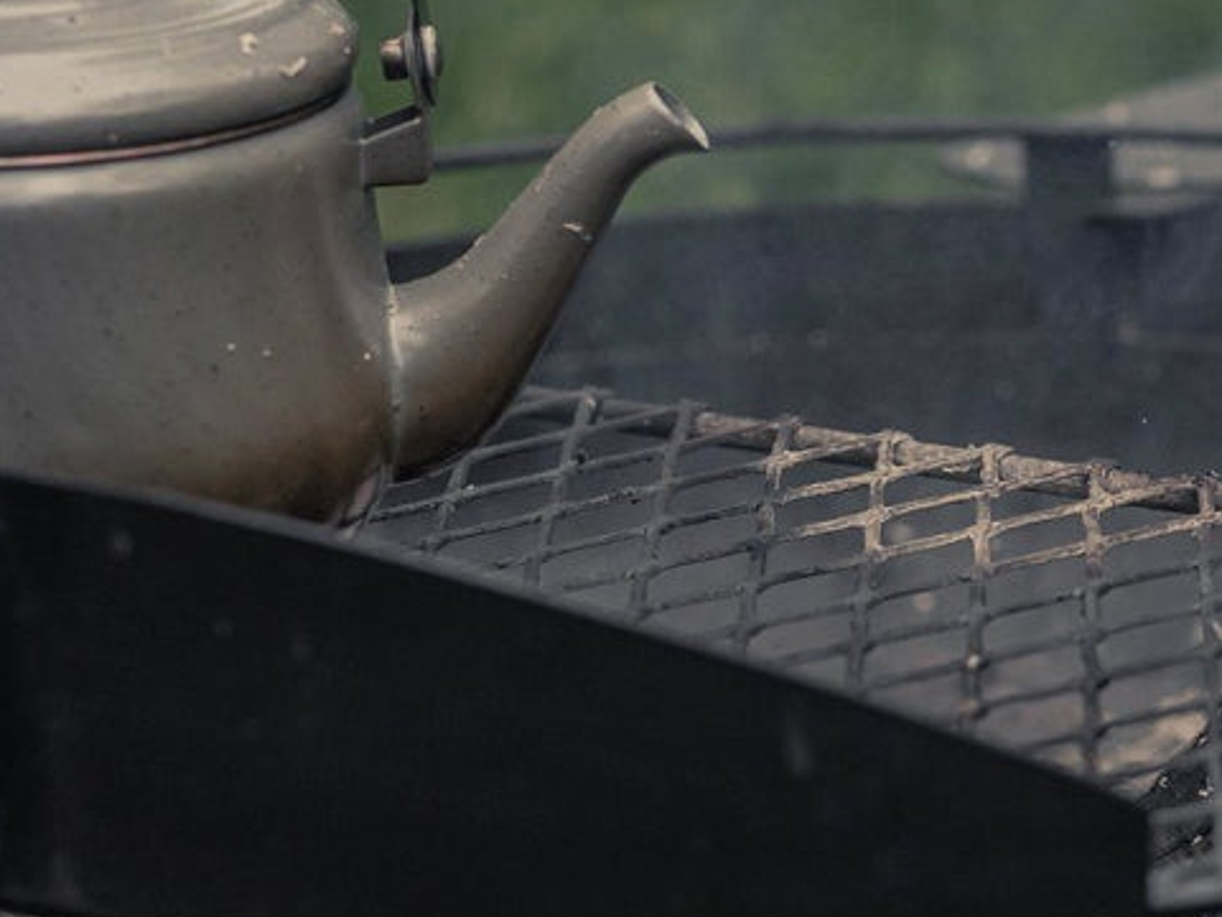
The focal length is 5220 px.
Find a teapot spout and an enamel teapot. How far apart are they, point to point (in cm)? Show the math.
Teapot spout: pixel (518, 276), depth ≈ 111.3 cm
Enamel teapot: pixel (54, 110), depth ≈ 101.6 cm
Offset in the image plane ≈ 9.5 cm
Depth offset = 111.3 - 101.6 = 9.7 cm
Straight-line distance = sqrt(offset in the image plane^2 + depth offset^2) = sqrt(9.5^2 + 9.7^2) = 13.6 cm
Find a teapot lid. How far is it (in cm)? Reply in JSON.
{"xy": [3, 14], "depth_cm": 103.7}
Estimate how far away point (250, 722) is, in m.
0.934
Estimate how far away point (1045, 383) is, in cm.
146.6
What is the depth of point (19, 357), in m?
1.019
